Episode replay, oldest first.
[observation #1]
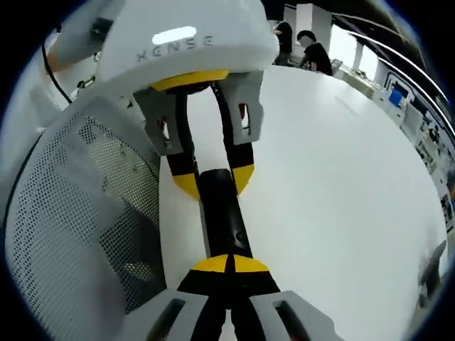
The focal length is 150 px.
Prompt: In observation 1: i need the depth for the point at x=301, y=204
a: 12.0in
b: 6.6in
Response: b

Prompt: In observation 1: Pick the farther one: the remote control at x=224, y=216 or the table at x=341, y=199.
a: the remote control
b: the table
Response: b

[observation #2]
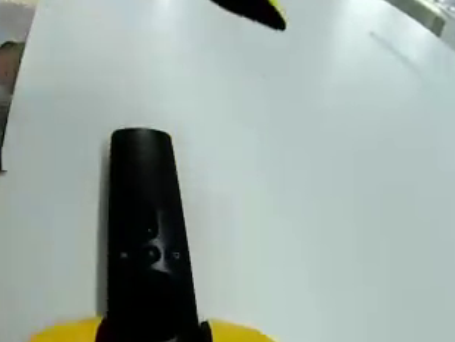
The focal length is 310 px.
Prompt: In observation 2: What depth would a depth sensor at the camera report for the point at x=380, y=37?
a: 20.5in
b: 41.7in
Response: a

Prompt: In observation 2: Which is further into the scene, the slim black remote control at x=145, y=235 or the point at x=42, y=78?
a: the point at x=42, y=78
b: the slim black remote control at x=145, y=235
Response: a

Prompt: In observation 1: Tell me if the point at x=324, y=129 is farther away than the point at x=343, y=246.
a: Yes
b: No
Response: a

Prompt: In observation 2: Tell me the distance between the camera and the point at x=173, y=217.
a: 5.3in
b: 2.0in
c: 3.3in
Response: a

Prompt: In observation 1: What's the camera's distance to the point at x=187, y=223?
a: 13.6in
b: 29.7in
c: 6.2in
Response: c

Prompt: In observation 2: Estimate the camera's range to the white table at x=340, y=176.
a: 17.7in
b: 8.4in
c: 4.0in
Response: b

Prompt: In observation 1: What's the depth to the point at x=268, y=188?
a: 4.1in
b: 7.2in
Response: b

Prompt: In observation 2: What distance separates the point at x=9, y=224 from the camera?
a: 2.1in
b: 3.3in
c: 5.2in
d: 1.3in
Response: c

